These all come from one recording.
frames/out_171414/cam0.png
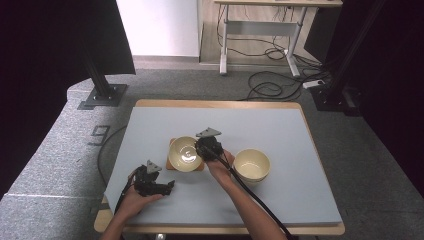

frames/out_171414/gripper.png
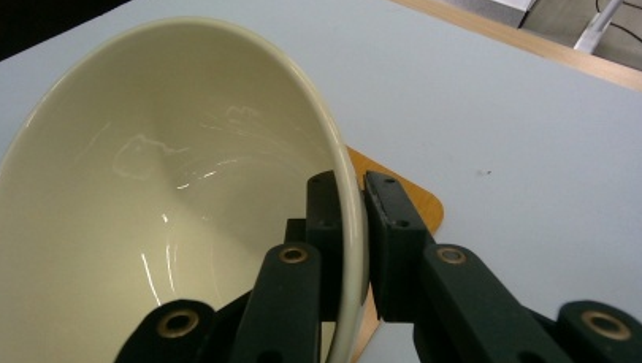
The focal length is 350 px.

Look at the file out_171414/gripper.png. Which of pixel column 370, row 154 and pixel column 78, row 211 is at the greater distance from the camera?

Pixel column 370, row 154.

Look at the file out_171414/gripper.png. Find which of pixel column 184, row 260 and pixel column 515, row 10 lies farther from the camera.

Pixel column 515, row 10.

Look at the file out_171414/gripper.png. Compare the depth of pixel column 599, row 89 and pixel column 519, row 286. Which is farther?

Pixel column 599, row 89.

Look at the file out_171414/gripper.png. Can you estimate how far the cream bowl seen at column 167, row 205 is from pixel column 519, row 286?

0.180 meters.

